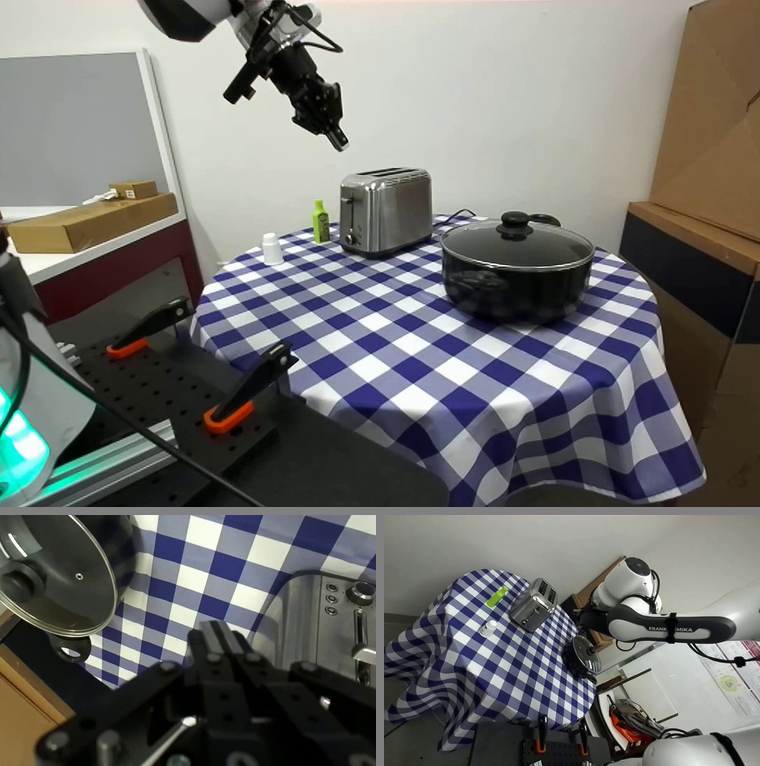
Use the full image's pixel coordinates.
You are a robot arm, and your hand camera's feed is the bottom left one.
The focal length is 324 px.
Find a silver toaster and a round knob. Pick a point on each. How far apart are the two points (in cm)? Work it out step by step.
Silver toaster: at (338, 642), depth: about 32.6 cm
Round knob: at (361, 593), depth: about 35.3 cm
Gap across the image: about 6.5 cm
Depth gap = 35.3 - 32.6 = 2.7 cm
Straight-line distance = sqrt(gap across the image^2 + depth gap^2) = sqrt(6.5^2 + 2.7^2) = 7.0 cm
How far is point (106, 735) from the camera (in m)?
0.085
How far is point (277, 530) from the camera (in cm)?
40.1
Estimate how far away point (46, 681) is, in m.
1.017
